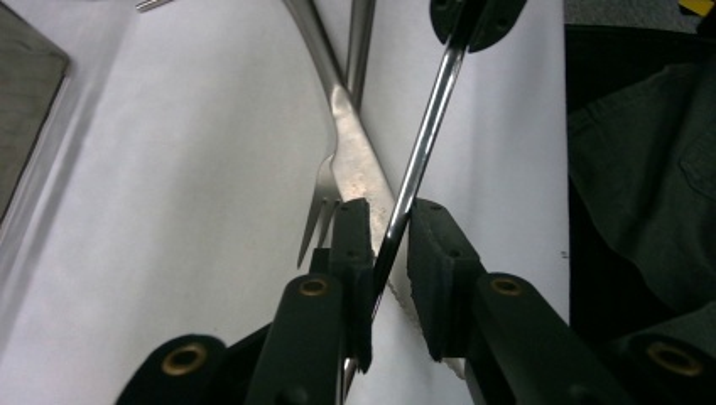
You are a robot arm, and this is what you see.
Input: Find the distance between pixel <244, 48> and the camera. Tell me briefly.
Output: Roughly 0.195 m.
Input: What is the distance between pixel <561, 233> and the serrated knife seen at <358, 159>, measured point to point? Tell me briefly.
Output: Just about 0.091 m.
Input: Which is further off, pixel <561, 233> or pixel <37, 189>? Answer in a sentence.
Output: The farther one is pixel <37, 189>.
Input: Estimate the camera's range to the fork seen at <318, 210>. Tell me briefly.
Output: Close to 0.166 m.
